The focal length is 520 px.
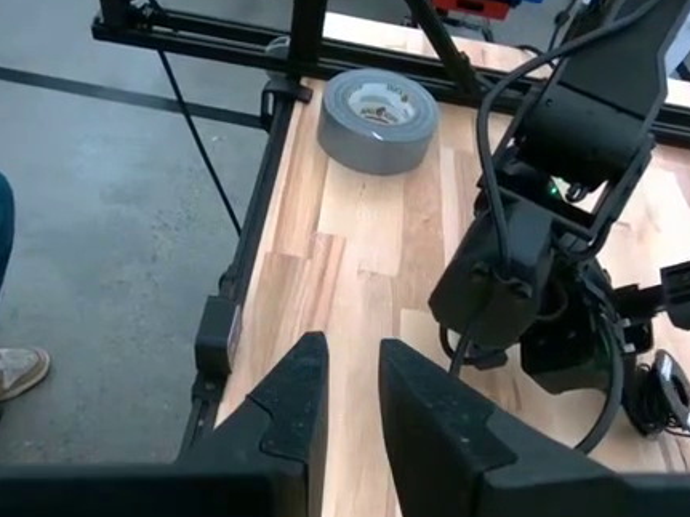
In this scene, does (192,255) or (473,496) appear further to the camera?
(192,255)

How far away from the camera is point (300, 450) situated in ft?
0.199

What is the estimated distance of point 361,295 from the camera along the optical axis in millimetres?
486

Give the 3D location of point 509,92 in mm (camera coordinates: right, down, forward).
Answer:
(218, -221, 708)

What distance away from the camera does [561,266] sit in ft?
1.116

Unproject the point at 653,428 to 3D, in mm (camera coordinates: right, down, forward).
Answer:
(249, 137, 432)

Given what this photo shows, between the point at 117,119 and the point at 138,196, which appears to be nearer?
the point at 138,196

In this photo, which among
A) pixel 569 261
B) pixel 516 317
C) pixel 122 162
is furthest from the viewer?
pixel 122 162

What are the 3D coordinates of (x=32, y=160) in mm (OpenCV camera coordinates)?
(-967, -303, 1535)

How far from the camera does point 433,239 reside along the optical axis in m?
0.548

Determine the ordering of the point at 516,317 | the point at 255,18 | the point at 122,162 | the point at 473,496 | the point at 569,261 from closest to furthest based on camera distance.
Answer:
the point at 473,496 → the point at 516,317 → the point at 569,261 → the point at 122,162 → the point at 255,18

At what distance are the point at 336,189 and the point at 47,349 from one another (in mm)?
969

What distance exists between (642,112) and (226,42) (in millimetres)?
551

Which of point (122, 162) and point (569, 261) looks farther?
point (122, 162)

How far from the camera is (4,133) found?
5.201ft

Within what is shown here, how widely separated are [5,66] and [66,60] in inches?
8.21

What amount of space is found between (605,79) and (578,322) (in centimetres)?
15.0

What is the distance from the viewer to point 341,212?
21.64 inches

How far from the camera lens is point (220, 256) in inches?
56.49

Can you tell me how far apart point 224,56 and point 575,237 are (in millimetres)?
533

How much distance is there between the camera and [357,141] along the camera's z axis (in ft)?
1.867

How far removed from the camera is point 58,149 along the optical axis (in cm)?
158.3

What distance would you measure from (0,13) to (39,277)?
138.0 cm
